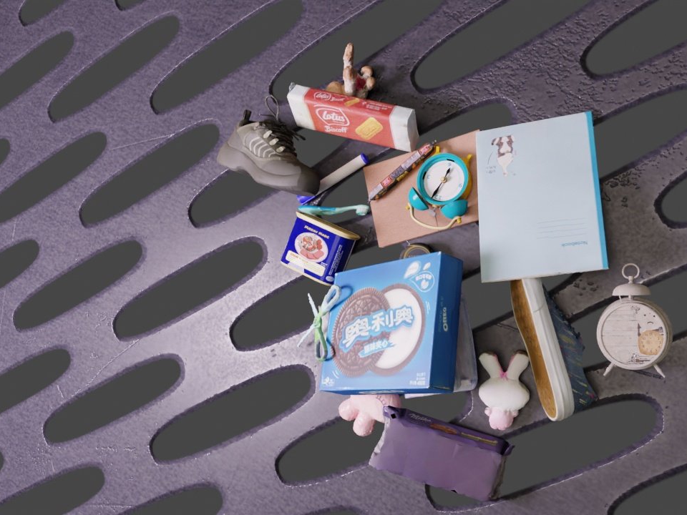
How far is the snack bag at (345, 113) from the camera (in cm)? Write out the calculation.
Endpoints: (288, 103), (418, 131)
Physical size ≈ 21.9 cm
Size in the image = √((418 − 288)² + (131 − 103)²) = 133 px
Focal length ≈ 660 px
Depth = focal length × physical size / size in the image = 660 × 21.9 / 133 = 108.7 cm
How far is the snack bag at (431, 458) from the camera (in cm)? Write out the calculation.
Endpoints: (381, 435), (503, 473)
Physical size ≈ 19.2 cm
Size in the image = √((503 − 381)² + (473 − 435)²) = 128 px
Depth = focal length × physical size / size in the image = 660 × 19.2 / 128 = 99.0 cm
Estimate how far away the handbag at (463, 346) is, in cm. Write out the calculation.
Endpoints: (463, 295), (404, 397)
Physical size ≈ 18.4 cm
Size in the image = √((463 − 404)² + (397 − 295)²) = 118 px
Depth = focal length × physical size / size in the image = 660 × 18.4 / 118 = 102.9 cm
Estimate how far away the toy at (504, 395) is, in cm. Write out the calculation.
Endpoints: (495, 353), (497, 430)
Physical size ≈ 11.5 cm
Size in the image = √((497 − 495)² + (430 − 353)²) = 77 px
Depth = focal length × physical size / size in the image = 660 × 11.5 / 77 = 98.6 cm
